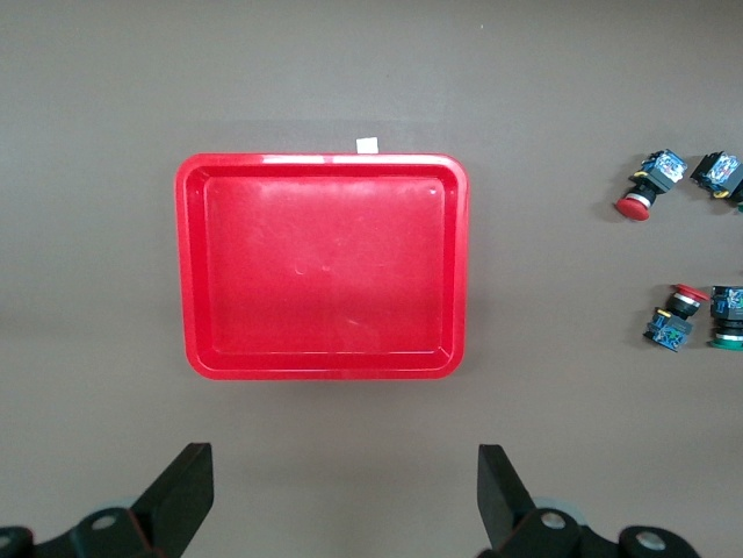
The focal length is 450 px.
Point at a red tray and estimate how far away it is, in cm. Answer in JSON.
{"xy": [323, 262], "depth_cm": 54.5}
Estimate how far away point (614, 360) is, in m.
0.575
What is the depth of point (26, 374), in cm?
56.2
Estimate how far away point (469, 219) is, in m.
0.541
